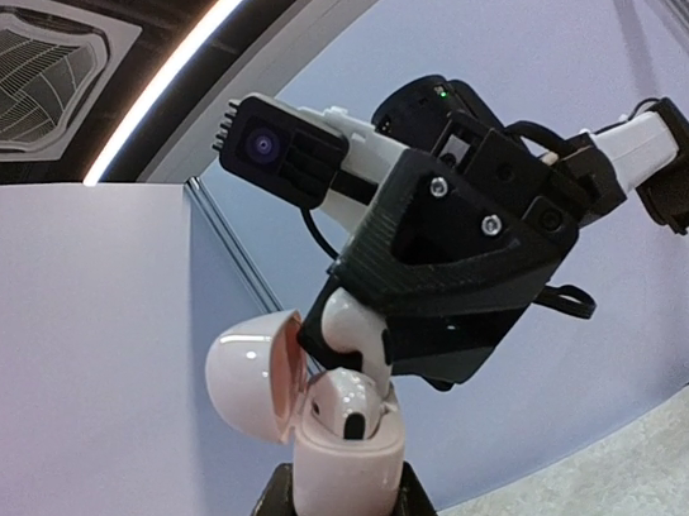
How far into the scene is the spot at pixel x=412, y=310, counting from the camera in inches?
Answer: 3.7 inches
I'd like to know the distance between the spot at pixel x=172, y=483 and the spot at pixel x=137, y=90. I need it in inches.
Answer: 87.0 inches
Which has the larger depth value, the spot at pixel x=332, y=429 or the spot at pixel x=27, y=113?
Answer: The spot at pixel x=27, y=113
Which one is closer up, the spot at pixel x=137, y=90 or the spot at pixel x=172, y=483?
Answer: The spot at pixel x=172, y=483
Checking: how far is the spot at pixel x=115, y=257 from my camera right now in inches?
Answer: 26.7 inches
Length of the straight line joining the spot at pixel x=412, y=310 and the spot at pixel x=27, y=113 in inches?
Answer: 89.0 inches
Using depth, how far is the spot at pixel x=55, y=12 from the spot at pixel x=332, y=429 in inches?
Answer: 78.6 inches
